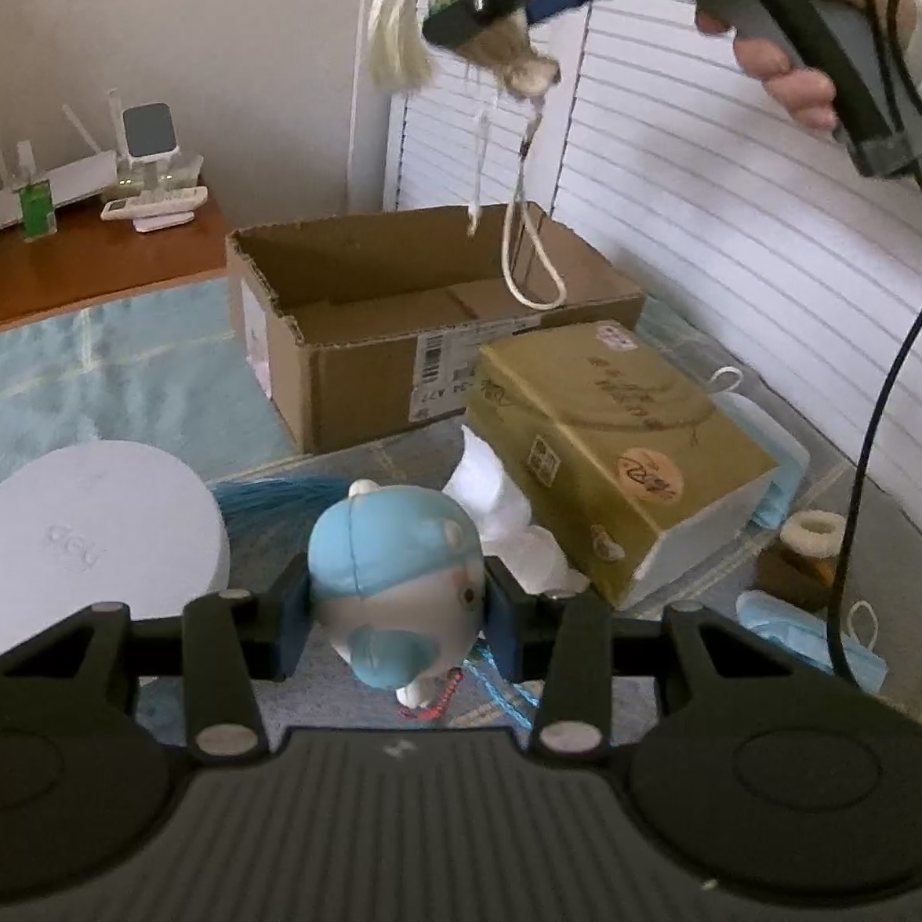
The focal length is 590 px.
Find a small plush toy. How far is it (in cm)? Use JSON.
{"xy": [394, 555], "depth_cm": 12.0}
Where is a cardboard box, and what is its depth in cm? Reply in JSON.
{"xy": [364, 321], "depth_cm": 38.4}
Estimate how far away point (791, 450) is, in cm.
28.7
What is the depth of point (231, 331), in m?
0.38
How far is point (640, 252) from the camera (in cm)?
49.9
